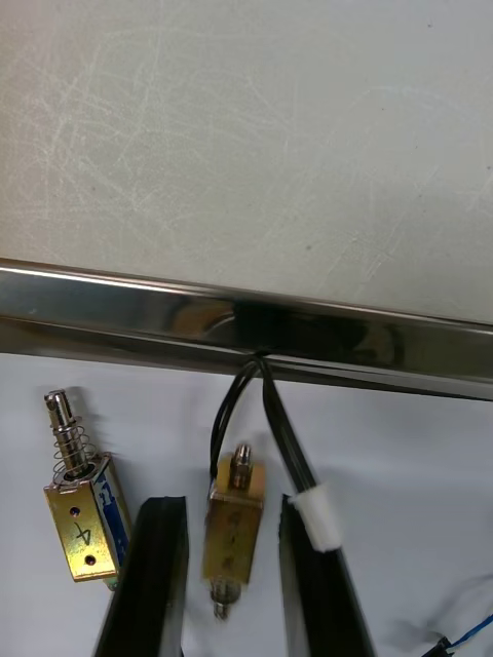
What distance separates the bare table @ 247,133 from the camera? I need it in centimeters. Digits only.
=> 10.1
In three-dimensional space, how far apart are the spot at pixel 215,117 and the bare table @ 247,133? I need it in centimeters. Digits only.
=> 0.9
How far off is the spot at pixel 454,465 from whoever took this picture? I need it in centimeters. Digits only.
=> 11.6
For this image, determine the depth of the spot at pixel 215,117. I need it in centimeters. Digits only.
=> 10.0
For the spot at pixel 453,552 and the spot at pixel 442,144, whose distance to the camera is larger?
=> spot at pixel 453,552
